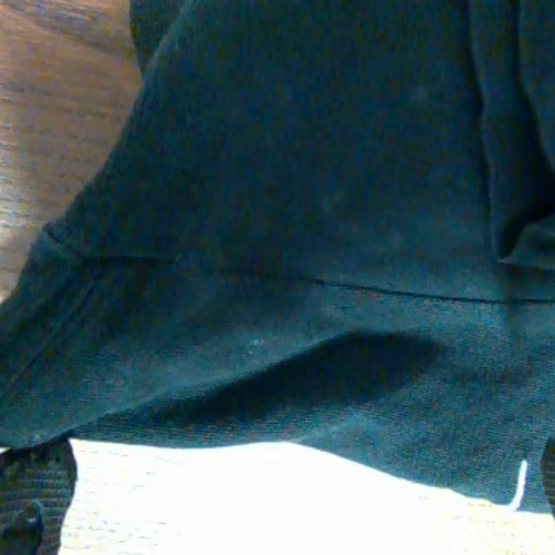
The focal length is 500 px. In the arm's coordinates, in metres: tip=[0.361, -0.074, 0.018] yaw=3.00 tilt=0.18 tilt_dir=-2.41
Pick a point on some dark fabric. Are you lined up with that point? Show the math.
Dark fabric: at (418, 247)
Going straight down, the gripper lands at: (293, 385)
Error right in the picture ≈ 0.028 m
Error up in the picture ≈ 0.033 m
Picture right, in the arm's axes = (cos(yaw), sin(yaw)) = (cos(3.00), sin(3.00)) = (-0.990, 0.141)
Picture up, in the arm's axes = (-sin(yaw), cos(yaw)) = (-0.141, -0.990)
Move = error right * picture right + error up * picture up = 0.028 * (-0.990, 0.141) + 0.033 * (-0.141, -0.990) = (-0.032, -0.029) m
New position = tip + move = (0.361, -0.074) + (-0.032, -0.029) = (0.329, -0.103) m
Length of the move = sqrt((-0.032)^2 + (-0.029)^2) = 0.043 m
Lined up (within 0.02 m)? 0.043 >= 0.02, so no
